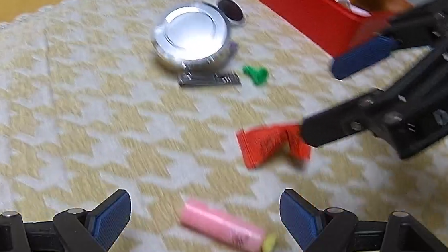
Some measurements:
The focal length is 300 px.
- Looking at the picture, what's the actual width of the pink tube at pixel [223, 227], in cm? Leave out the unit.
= 1.9
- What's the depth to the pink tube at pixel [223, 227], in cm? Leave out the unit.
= 17.0
